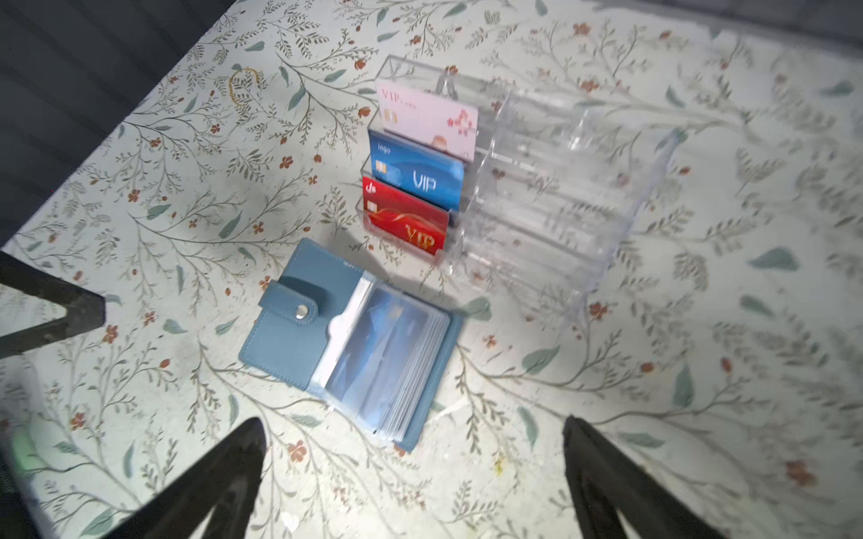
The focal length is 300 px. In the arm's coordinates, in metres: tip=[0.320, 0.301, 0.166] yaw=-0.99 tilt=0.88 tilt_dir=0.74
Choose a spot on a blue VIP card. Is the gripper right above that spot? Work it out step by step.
Blue VIP card: pixel (415, 172)
Spot straight below the gripper: (450, 412)
Gap right in the picture: about -0.014 m
Gap up in the picture: about 0.167 m
Picture right, in the arm's axes = (cos(yaw), sin(yaw)) = (cos(-0.99), sin(-0.99)) = (0.549, -0.836)
Picture up, in the arm's axes = (-sin(yaw), cos(yaw)) = (0.836, 0.549)
Move = gap right * picture right + gap up * picture up = -0.014 * (0.549, -0.836) + 0.167 * (0.836, 0.549) = (0.132, 0.103) m
Goal = tip + move = (0.320, 0.301) + (0.132, 0.103) = (0.452, 0.404) m
Length of the move = sqrt(0.132^2 + 0.103^2) = 0.167 m
Lined up (within 0.02 m)? 0.167 >= 0.02, so no
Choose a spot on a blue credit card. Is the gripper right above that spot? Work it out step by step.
Blue credit card: pixel (383, 345)
Spot straight below the gripper: (450, 412)
Gap right in the picture: about -0.047 m
Gap up in the picture: about 0.045 m
Picture right, in the arm's axes = (cos(yaw), sin(yaw)) = (cos(-0.99), sin(-0.99)) = (0.549, -0.836)
Picture up, in the arm's axes = (-sin(yaw), cos(yaw)) = (0.836, 0.549)
Move = gap right * picture right + gap up * picture up = -0.047 * (0.549, -0.836) + 0.045 * (0.836, 0.549) = (0.012, 0.064) m
Goal = tip + move = (0.320, 0.301) + (0.012, 0.064) = (0.332, 0.365) m
Length of the move = sqrt(0.012^2 + 0.064^2) = 0.065 m
Lined up (within 0.02 m)? 0.065 >= 0.02, so no
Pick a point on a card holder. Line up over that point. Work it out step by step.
Card holder: pixel (295, 336)
Spot straight below the gripper: (450, 412)
Gap right in the picture: about -0.120 m
Gap up in the picture: about 0.054 m
Picture right, in the arm's axes = (cos(yaw), sin(yaw)) = (cos(-0.99), sin(-0.99)) = (0.549, -0.836)
Picture up, in the arm's axes = (-sin(yaw), cos(yaw)) = (0.836, 0.549)
Move = gap right * picture right + gap up * picture up = -0.120 * (0.549, -0.836) + 0.054 * (0.836, 0.549) = (-0.021, 0.130) m
Goal = tip + move = (0.320, 0.301) + (-0.021, 0.130) = (0.299, 0.431) m
Length of the move = sqrt((-0.021)^2 + 0.130^2) = 0.132 m
Lined up before moving (within 0.02 m)? 0.132 >= 0.02, so no
